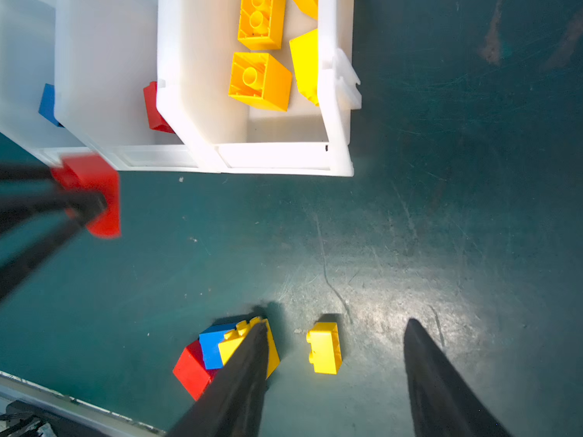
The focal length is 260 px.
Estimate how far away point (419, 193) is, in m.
0.202
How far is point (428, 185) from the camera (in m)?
0.200
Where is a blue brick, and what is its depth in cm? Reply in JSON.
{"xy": [211, 337], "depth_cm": 24.4}
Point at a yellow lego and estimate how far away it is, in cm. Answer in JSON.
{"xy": [325, 357], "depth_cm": 21.1}
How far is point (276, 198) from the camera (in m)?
0.242
